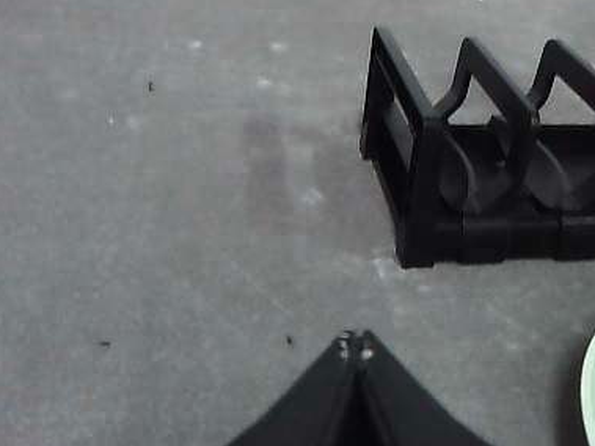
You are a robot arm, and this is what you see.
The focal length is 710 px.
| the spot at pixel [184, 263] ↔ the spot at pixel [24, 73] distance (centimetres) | 23.4 |
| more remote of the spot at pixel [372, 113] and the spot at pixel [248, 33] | spot at pixel [248, 33] |
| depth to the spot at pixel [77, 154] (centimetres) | 40.8 |
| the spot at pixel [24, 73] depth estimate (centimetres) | 49.1 |
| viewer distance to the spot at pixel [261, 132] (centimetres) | 44.3 |
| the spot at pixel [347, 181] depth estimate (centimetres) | 40.1 |
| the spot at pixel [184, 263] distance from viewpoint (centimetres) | 33.5 |
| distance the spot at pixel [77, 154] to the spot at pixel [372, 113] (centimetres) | 16.7 |
